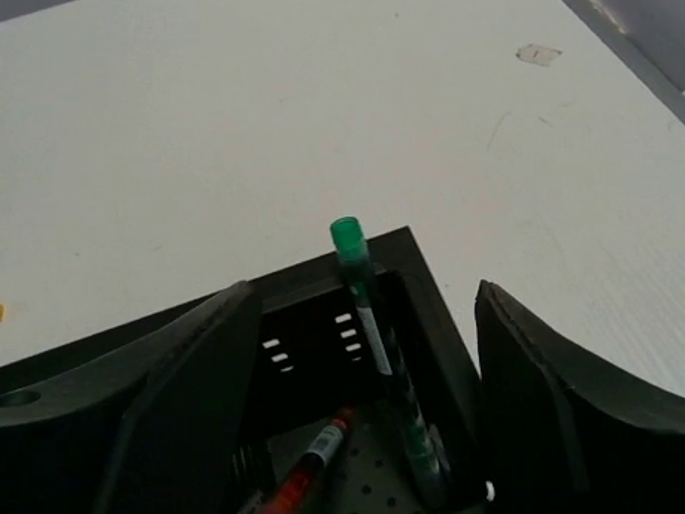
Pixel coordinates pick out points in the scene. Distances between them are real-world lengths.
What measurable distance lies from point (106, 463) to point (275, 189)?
1.075ft

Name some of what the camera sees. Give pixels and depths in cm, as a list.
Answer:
- red pen (288, 498): 18.5 cm
- green pen (388, 345): 19.6 cm

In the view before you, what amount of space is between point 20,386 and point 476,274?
0.230 metres

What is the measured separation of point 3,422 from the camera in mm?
64

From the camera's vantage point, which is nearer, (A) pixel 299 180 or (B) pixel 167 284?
(B) pixel 167 284

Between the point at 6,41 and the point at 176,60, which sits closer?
the point at 176,60

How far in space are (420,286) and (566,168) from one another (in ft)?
0.733

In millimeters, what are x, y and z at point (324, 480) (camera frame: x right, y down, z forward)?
(-8, 102, 273)

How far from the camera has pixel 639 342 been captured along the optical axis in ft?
0.976

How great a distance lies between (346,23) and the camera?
48.0 cm

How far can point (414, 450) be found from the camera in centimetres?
22.7

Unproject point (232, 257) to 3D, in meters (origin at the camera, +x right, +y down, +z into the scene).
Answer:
(-0.067, 0.000, 0.368)

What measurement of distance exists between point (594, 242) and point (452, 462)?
0.636ft

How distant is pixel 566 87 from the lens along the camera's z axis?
0.403 m

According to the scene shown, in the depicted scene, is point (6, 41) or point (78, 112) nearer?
point (78, 112)

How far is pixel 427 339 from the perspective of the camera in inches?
7.06

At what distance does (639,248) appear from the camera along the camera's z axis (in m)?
0.326

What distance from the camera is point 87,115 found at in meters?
0.464
